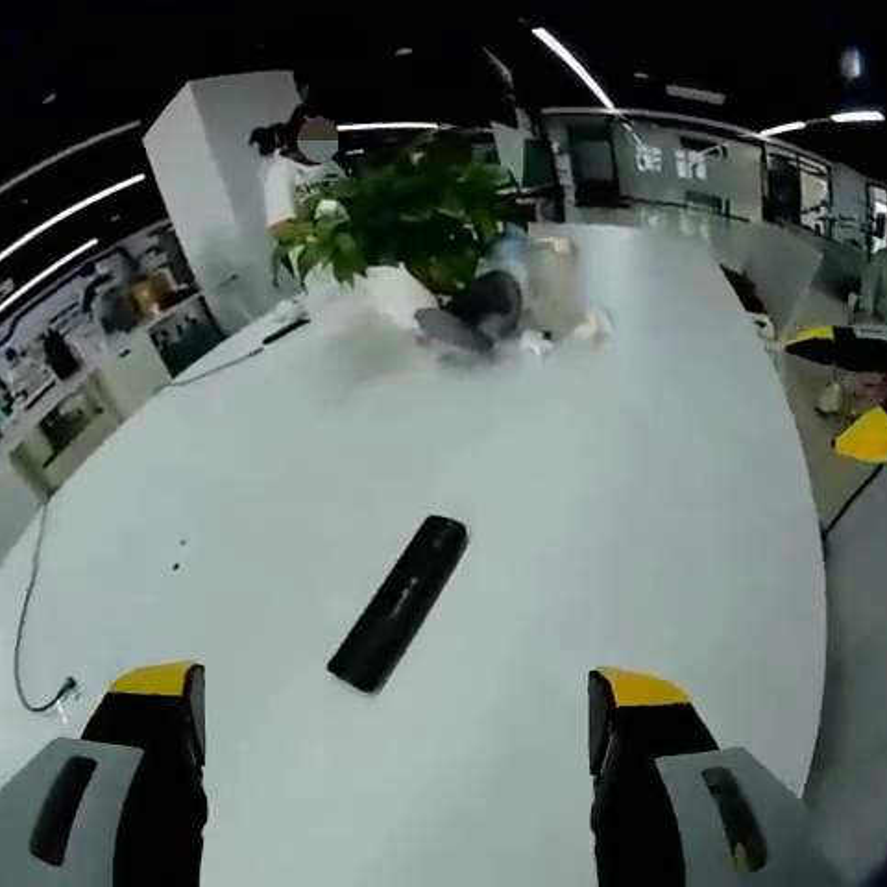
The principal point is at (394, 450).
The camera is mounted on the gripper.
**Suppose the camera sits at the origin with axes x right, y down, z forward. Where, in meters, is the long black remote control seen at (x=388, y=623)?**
(-0.011, 0.103, 0.261)

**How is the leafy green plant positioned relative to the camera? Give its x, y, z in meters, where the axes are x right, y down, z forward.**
(0.032, -0.344, 0.422)

